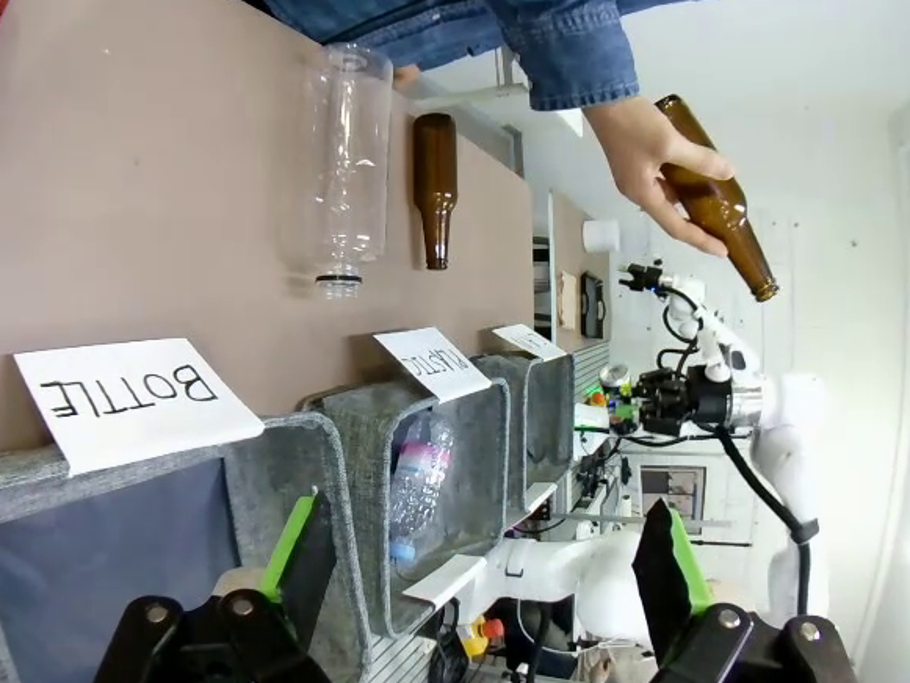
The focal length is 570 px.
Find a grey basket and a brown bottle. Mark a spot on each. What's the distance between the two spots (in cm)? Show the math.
Grey basket: at (542, 445), depth ≈ 104.4 cm
Brown bottle: at (434, 133), depth ≈ 64.9 cm
Offset across the image ≈ 46.6 cm
Depth offset = 104.4 - 64.9 = 39.5 cm
Total distance = sqrt(offset across the image^2 + depth offset^2) = sqrt(46.6^2 + 39.5^2) = 61.1 cm
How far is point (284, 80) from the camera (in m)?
0.46
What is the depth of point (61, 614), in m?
0.28
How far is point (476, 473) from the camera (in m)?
0.73
